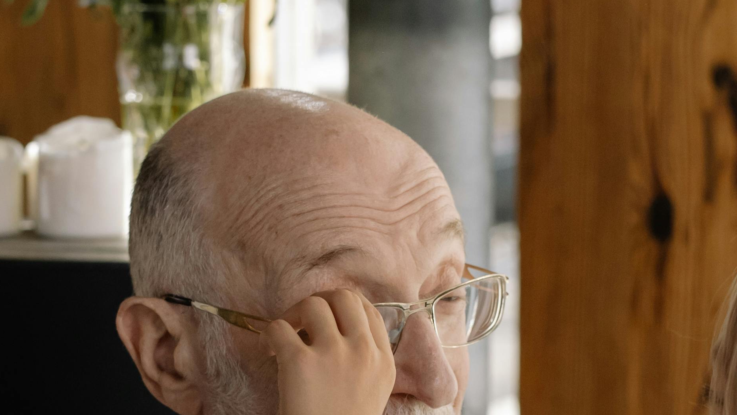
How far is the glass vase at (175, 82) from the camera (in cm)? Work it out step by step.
Edges: (138, 6), (138, 165)
True size ≈ 18.5 cm
Size in the image = 165 - 6 = 159 px
Focal length ≈ 2320 px
Distance from the camera = focal length × true size / size in the image = 2320 × 18.5 / 159 = 269.9 cm
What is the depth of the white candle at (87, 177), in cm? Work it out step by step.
Edges: (80, 116), (80, 238)
True size ≈ 14.0 cm
Size in the image = 238 - 116 = 122 px
Distance from the camera = focal length × true size / size in the image = 2320 × 14.0 / 122 = 266.2 cm
